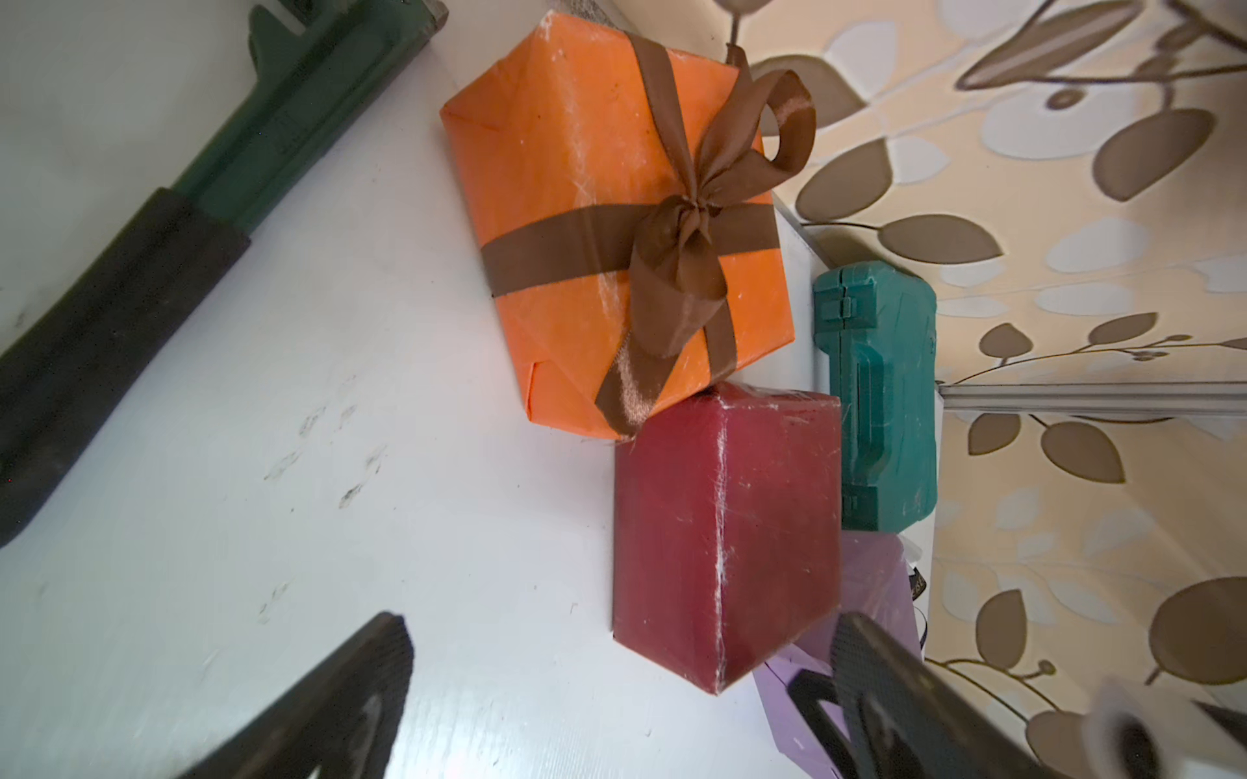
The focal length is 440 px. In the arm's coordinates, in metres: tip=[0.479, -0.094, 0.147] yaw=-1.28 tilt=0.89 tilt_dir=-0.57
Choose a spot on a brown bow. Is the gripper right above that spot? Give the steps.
Brown bow: at (680, 228)
Spot straight below the gripper: (420, 530)
Gap right in the picture ≈ 0.056 m
Gap up in the picture ≈ 0.110 m
Picture right, in the arm's axes = (cos(yaw), sin(yaw)) = (cos(-1.28), sin(-1.28)) = (0.287, -0.958)
Picture up, in the arm's axes = (-sin(yaw), cos(yaw)) = (0.958, 0.287)
Move = gap right × picture right + gap up × picture up = 0.056 × (0.287, -0.958) + 0.110 × (0.958, 0.287) = (0.121, -0.022) m
New position = tip + move = (0.479, -0.094) + (0.121, -0.022) = (0.600, -0.116) m
Distance to move = √(0.121² + (-0.022)²) = 0.123 m
Lined up (within 0.02 m)? 0.123 ≥ 0.02, so no
